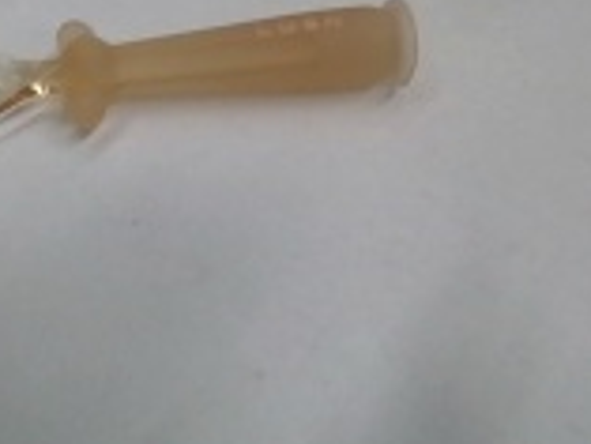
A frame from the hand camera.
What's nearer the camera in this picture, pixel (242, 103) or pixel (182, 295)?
pixel (182, 295)

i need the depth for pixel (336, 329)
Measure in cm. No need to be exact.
16 centimeters

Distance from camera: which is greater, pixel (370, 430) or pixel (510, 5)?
pixel (510, 5)

